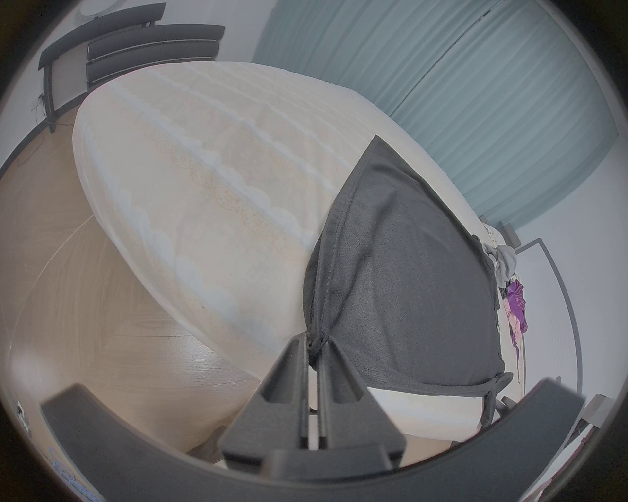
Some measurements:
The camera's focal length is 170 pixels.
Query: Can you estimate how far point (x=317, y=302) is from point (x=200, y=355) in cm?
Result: 46.8cm
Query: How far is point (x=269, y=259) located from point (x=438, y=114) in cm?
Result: 172.6cm
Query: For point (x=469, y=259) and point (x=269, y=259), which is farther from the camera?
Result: point (x=469, y=259)
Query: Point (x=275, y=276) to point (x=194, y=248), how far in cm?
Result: 5.5cm
